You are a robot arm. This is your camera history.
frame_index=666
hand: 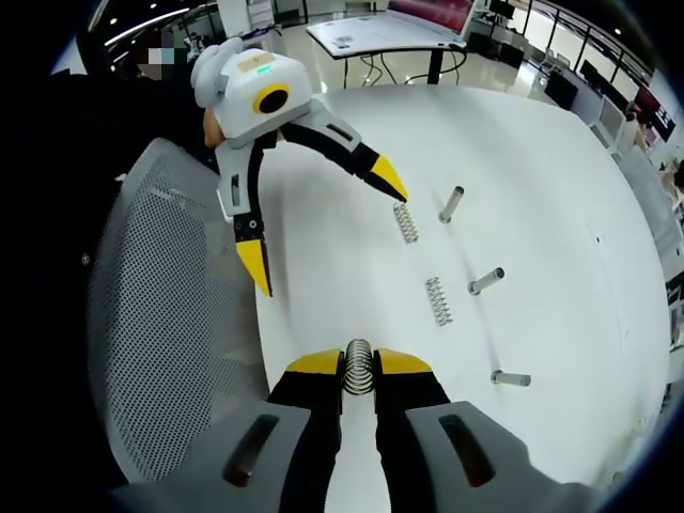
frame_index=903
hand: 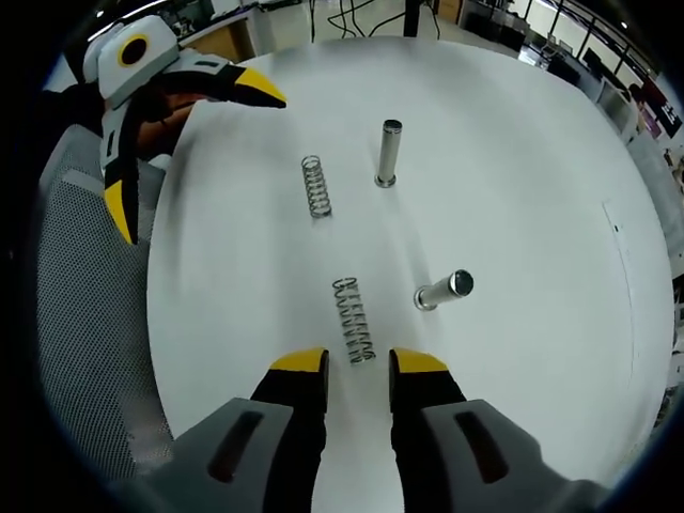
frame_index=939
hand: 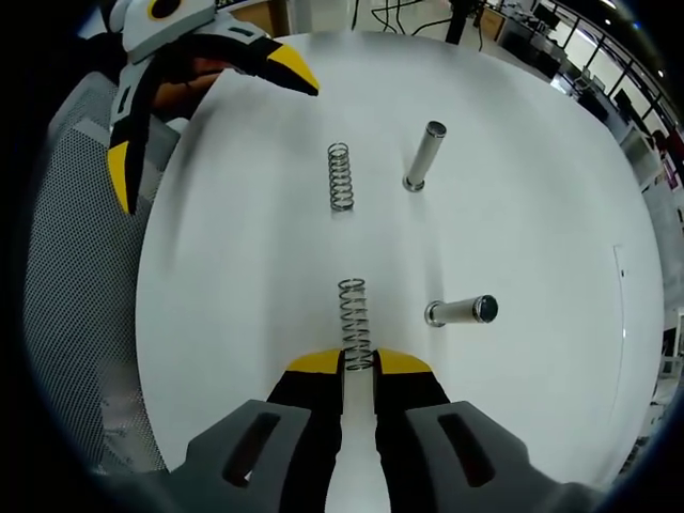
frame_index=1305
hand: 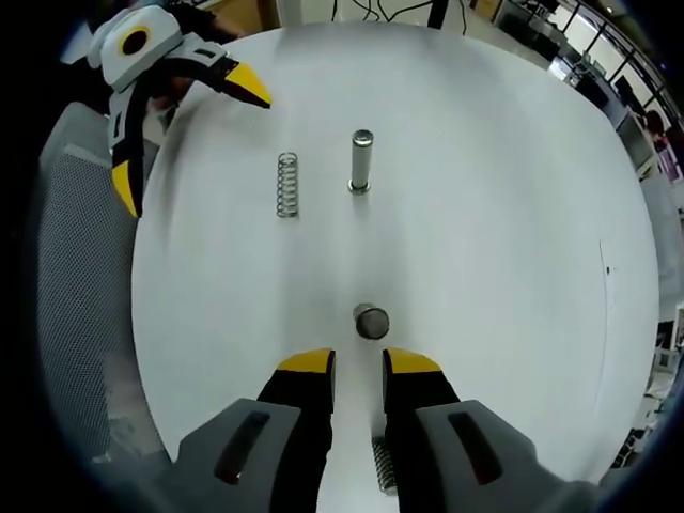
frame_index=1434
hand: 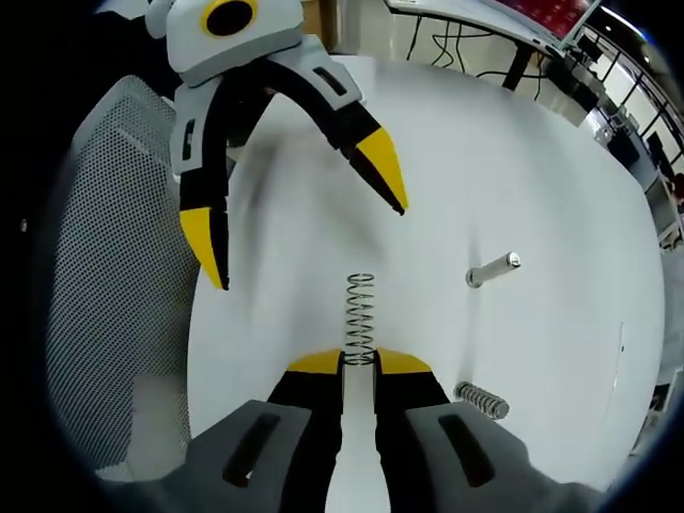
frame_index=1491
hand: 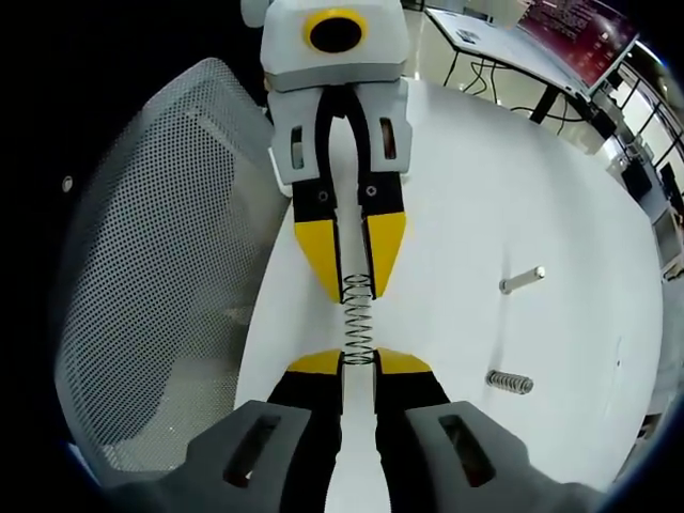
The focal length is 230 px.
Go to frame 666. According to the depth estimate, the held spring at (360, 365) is 111 mm from the camera.
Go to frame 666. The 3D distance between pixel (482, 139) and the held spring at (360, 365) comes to 424 mm.
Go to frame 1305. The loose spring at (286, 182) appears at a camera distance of 168 mm.
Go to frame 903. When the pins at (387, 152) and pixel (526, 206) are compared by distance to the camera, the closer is the pins at (387, 152).
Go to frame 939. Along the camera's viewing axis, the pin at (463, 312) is 86 mm out.
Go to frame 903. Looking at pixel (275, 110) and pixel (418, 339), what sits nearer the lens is pixel (418, 339).
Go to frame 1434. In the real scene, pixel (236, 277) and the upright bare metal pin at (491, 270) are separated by 196 mm, point to point.
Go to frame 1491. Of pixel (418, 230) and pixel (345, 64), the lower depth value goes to pixel (345, 64).
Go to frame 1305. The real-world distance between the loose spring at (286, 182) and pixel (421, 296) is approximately 132 mm.
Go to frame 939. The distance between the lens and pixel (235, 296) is 131 mm.
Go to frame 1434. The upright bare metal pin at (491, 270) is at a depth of 134 mm.
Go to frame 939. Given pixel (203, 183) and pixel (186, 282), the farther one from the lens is pixel (203, 183).
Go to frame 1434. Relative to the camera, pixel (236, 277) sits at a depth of 171 mm.
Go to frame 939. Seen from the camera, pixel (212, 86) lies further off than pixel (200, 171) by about 53 mm.
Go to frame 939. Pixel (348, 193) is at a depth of 151 mm.
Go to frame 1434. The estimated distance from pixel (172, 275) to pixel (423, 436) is 245 mm.
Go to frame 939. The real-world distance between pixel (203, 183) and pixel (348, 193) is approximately 126 mm.
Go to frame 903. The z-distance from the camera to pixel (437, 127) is 191 mm.
